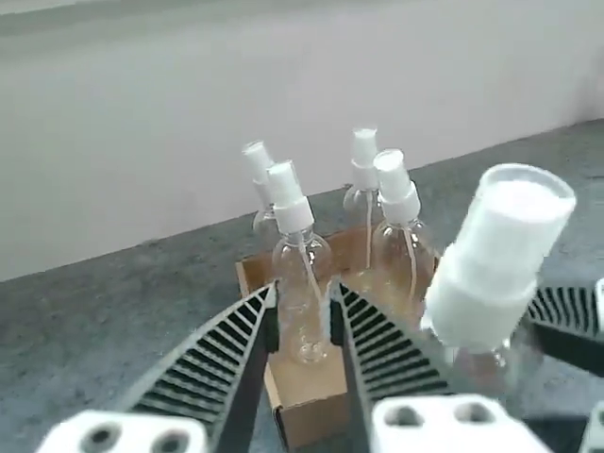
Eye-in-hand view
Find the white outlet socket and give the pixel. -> white outlet socket not visible
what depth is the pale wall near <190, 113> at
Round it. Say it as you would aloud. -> forty-three centimetres
